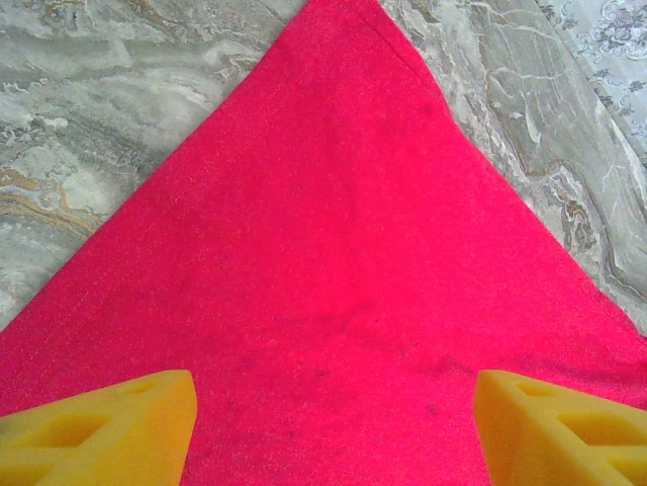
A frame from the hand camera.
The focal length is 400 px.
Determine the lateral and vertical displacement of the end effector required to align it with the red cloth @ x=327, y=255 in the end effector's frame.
Left: 0.3 centimeters, down: 2.5 centimeters
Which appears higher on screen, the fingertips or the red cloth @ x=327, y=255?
The red cloth @ x=327, y=255
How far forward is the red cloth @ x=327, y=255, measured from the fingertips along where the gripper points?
11.9 centimeters
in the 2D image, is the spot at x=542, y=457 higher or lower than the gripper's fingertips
Lower
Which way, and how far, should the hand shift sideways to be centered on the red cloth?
Left: 0.3 centimeters
